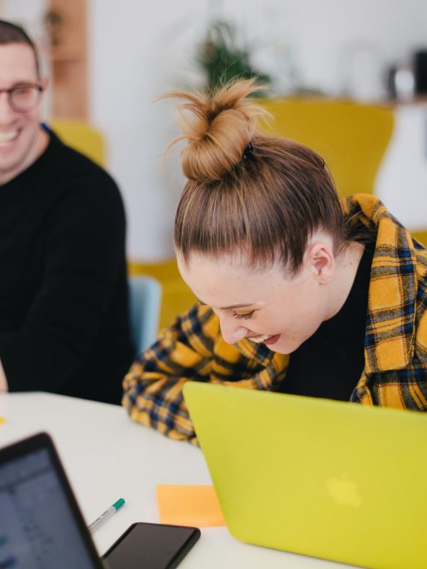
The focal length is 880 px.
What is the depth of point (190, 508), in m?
1.142
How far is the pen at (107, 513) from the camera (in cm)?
113.0
